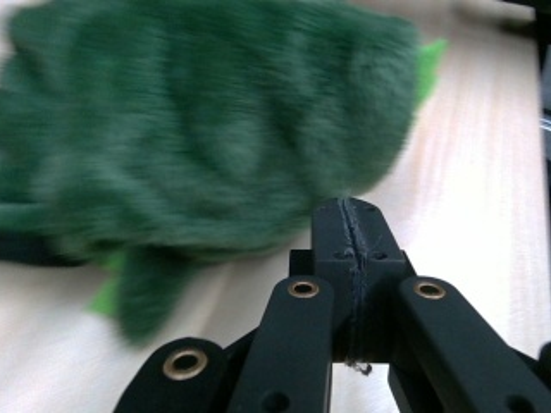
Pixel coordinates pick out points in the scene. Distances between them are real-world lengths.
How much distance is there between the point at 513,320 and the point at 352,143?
0.11 metres

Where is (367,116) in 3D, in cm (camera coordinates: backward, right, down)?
(-9.0, 2.3, -2.2)

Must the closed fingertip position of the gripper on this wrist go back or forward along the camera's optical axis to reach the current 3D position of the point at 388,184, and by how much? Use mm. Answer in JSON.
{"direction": "forward", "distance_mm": 61}

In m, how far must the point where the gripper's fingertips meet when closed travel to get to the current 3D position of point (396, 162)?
0.08

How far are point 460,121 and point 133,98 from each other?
0.564 ft

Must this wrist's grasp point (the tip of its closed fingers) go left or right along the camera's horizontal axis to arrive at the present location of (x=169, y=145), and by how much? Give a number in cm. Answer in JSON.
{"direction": "left", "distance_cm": 5.1}

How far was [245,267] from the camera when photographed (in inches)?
5.64

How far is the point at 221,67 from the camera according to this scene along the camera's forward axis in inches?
3.67

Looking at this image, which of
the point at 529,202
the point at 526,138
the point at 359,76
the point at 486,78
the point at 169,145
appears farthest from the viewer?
the point at 486,78

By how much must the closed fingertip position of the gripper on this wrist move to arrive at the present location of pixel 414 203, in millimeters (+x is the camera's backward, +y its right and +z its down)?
(-56, 44, -9)

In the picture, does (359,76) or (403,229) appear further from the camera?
(403,229)

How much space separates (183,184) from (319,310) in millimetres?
67

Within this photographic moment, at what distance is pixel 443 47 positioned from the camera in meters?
0.23

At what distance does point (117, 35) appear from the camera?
0.355 ft

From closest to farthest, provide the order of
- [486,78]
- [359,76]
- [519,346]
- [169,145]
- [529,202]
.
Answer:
[359,76] < [169,145] < [519,346] < [529,202] < [486,78]

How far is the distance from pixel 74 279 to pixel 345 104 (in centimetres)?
11.3

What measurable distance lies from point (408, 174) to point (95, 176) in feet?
0.44

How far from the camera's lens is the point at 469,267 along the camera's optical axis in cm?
15.3

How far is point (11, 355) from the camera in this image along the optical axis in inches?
4.95

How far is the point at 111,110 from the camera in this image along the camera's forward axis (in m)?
0.11

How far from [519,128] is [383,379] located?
16.6 cm

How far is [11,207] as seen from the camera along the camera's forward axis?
0.388 feet

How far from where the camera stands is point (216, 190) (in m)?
0.11

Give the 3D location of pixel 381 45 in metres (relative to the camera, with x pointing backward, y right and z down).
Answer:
(-0.086, 0.025, -0.038)

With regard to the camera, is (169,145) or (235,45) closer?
(235,45)

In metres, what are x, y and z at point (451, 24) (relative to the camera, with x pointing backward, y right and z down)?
(-0.250, 0.124, -0.128)
